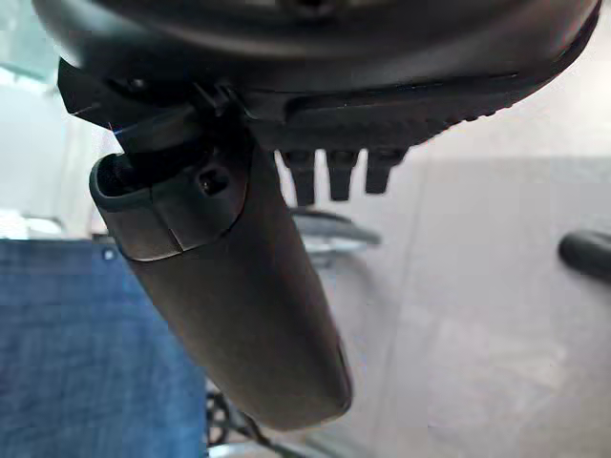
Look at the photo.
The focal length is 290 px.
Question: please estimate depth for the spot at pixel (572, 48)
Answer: Its depth is about 4.3 centimeters.

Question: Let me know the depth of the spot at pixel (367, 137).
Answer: Approximately 5.9 centimeters.

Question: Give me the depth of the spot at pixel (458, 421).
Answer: 56.6 centimeters.

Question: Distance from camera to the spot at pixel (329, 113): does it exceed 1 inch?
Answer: yes

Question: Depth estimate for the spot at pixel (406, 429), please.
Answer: Looks like 61.7 centimeters.

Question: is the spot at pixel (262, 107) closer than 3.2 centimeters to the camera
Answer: no

